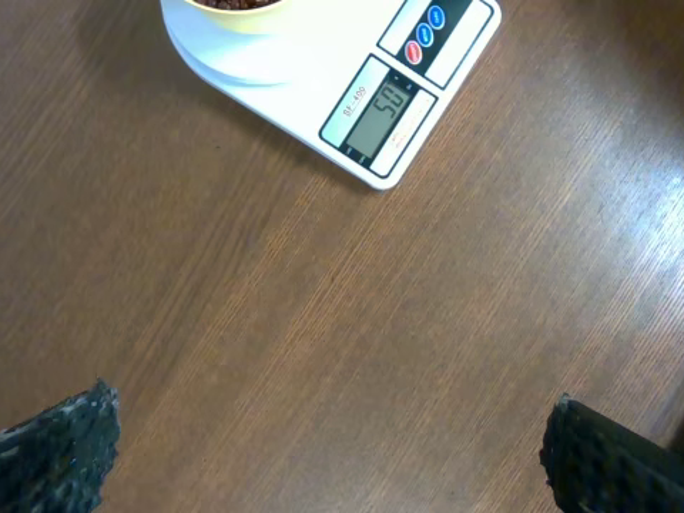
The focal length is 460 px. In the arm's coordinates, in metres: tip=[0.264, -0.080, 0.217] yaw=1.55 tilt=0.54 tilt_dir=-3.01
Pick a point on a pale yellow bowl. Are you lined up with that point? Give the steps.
Pale yellow bowl: at (267, 23)
Going straight down, the gripper lands at: (365, 331)
Gap right in the image ≈ -0.057 m
Gap up in the image ≈ 0.181 m
Image right, in the arm's axes = (cos(yaw), sin(yaw)) = (cos(1.55), sin(1.55)) = (0.021, 1.000)
Image up, in the arm's axes = (-sin(yaw), cos(yaw)) = (-1.000, 0.021)
Move = gap right × image right + gap up × image up = -0.057 × (0.021, 1.000) + 0.181 × (-1.000, 0.021) = (-0.182, -0.053) m
Goal = tip + move = (0.264, -0.080) + (-0.182, -0.053) = (0.082, -0.133) m
Distance to move = √((-0.182)² + (-0.053)²) = 0.190 m
Lined up (within 0.02 m)? 0.190 ≥ 0.02, so no
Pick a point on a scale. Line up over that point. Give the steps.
Scale: at (352, 79)
Going straight down, the gripper lands at: (365, 331)
Gap right in the image ≈ -0.010 m
Gap up in the image ≈ 0.170 m
Image right, in the arm's axes = (cos(yaw), sin(yaw)) = (cos(1.55), sin(1.55)) = (0.021, 1.000)
Image up, in the arm's axes = (-sin(yaw), cos(yaw)) = (-1.000, 0.021)
Move = gap right × image right + gap up × image up = -0.010 × (0.021, 1.000) + 0.170 × (-1.000, 0.021) = (-0.170, -0.006) m
Goal = tip + move = (0.264, -0.080) + (-0.170, -0.006) = (0.094, -0.086) m
Distance to move = √((-0.170)² + (-0.006)²) = 0.170 m
Already lined up (within 0.02 m)? 0.170 ≥ 0.02, so no
